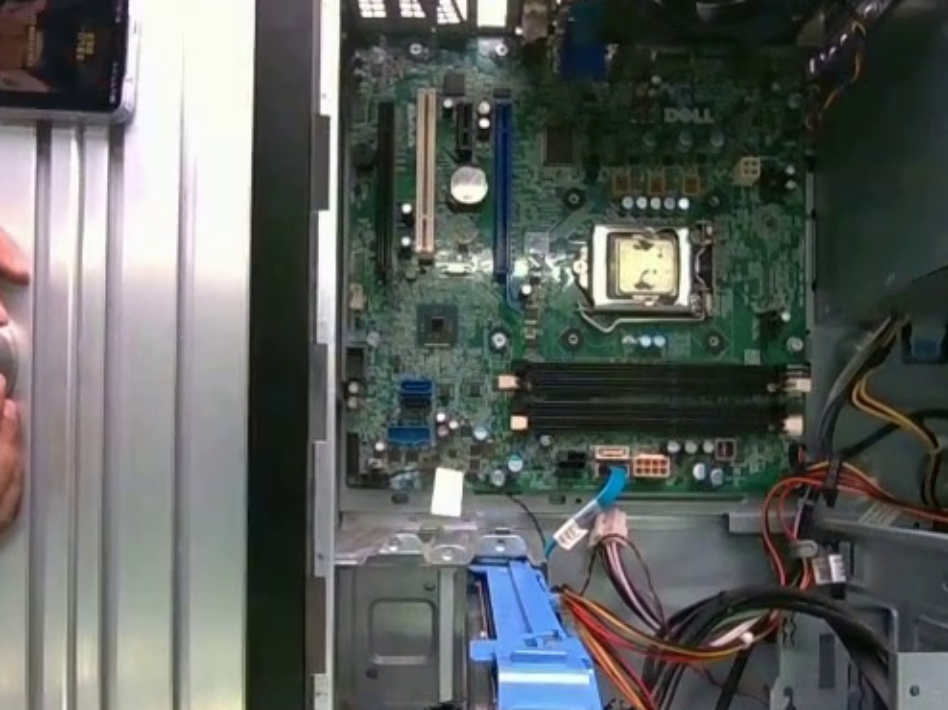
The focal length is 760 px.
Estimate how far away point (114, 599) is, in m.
0.419
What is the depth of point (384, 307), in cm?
40.6
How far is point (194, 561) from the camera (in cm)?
41.9
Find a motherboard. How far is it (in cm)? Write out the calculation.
Location: (578, 217)
Edge pixels: (572, 492), (578, 49)
Apparent size = √((578 − 572)² + (492 − 49)²) = 443 px
Real size ≈ 23.6 cm
Depth = focal length × real size ÷ apparent size = 760 × 23.6 ÷ 443 = 40.5 cm
